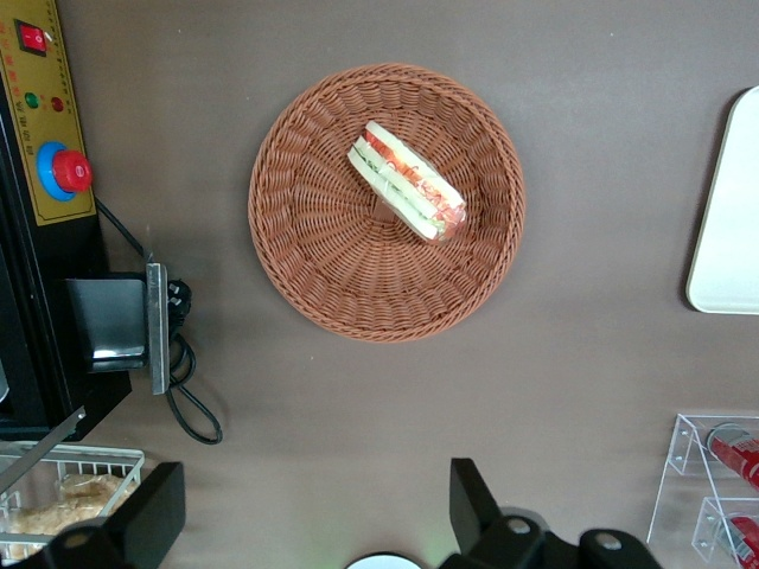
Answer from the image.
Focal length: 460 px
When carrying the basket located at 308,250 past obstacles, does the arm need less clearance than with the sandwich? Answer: no
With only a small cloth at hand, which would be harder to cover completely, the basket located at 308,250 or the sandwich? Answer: the basket
